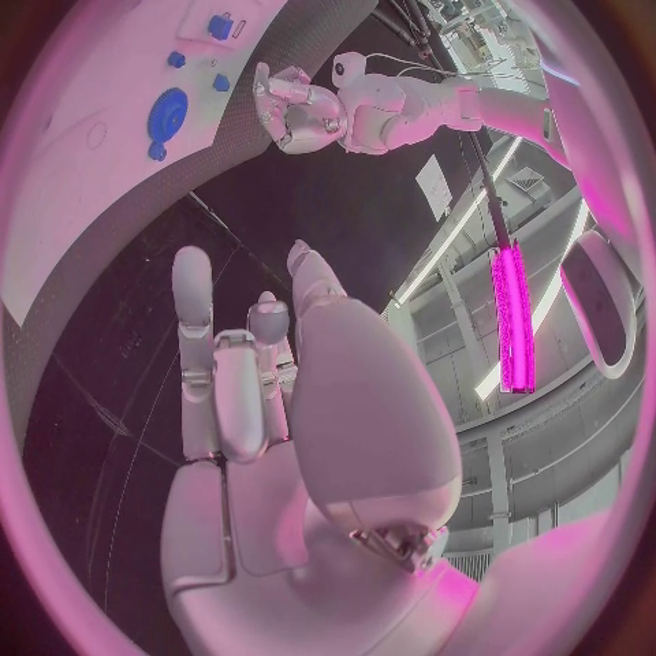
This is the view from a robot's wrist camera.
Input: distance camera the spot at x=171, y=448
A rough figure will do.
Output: Approximately 51 centimetres.
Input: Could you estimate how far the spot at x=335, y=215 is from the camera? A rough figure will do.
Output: 95 centimetres.
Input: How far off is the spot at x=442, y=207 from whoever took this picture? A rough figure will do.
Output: 103 centimetres.
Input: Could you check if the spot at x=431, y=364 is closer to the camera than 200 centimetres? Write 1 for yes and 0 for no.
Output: 0
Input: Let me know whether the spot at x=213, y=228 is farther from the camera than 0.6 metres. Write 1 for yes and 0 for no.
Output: 1
